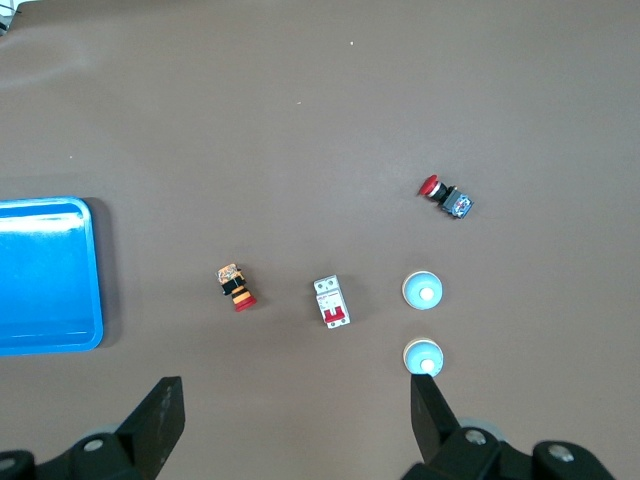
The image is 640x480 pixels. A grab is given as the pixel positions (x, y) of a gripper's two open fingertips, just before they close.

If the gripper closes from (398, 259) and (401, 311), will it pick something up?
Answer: No

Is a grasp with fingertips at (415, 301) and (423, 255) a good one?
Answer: No

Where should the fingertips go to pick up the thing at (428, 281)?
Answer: [[403, 306], [438, 270]]

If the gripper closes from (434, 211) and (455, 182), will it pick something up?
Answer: Yes

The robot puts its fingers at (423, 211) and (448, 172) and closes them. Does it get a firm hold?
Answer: Yes

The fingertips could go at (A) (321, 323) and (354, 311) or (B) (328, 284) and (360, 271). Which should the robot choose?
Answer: A

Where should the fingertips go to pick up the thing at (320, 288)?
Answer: [[315, 306], [350, 295]]

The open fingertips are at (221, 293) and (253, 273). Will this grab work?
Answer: Yes

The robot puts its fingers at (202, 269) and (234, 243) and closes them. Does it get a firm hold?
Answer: No

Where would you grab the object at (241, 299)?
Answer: [[223, 264], [254, 307]]

